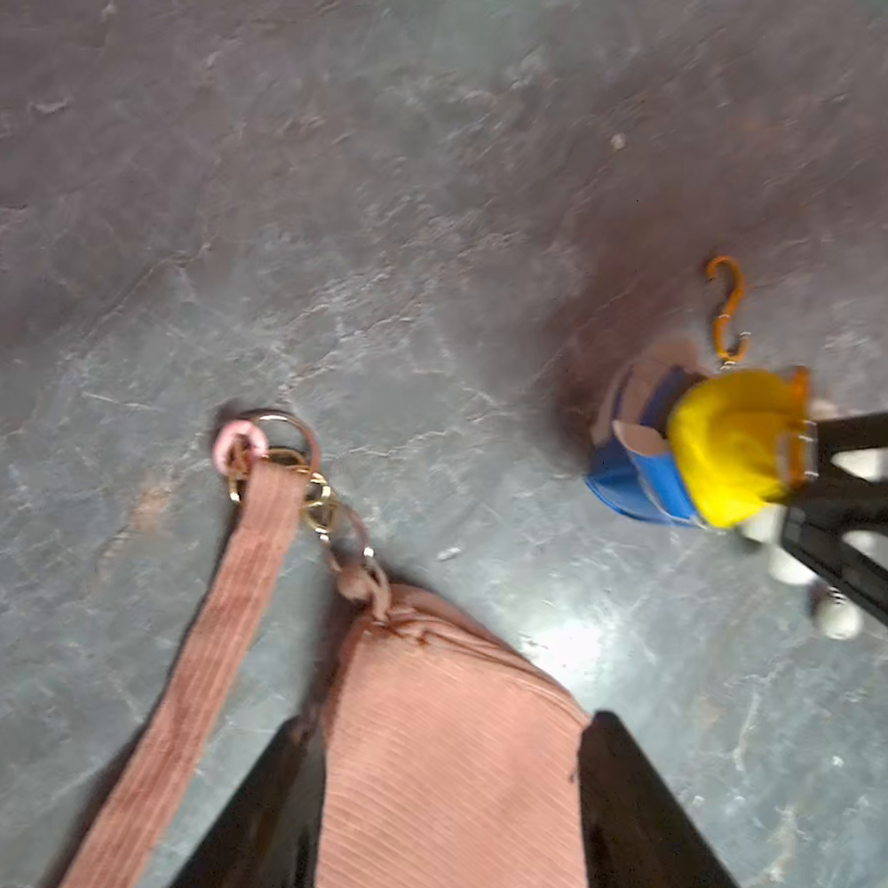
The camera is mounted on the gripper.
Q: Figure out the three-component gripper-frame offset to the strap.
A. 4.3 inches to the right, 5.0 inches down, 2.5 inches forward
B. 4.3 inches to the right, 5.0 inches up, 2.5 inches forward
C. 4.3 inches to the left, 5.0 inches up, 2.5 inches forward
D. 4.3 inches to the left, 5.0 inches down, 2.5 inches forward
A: D. 4.3 inches to the left, 5.0 inches down, 2.5 inches forward
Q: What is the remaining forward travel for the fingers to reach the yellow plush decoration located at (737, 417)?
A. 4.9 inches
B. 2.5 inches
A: A. 4.9 inches
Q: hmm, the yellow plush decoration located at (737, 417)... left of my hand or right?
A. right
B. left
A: A. right
